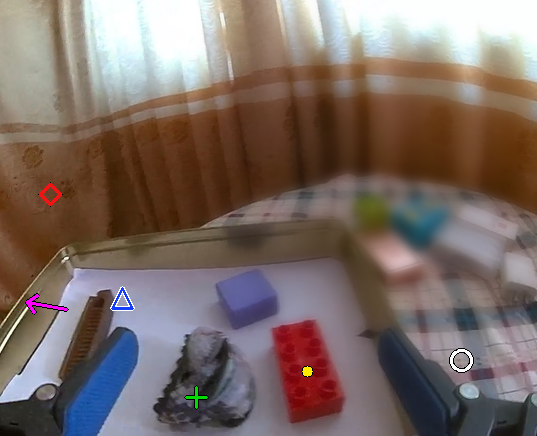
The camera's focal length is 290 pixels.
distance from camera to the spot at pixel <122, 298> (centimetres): 24
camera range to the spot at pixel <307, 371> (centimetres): 15
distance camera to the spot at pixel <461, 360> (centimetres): 16
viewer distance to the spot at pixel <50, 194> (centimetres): 79
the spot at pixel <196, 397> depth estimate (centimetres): 12
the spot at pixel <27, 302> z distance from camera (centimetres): 18
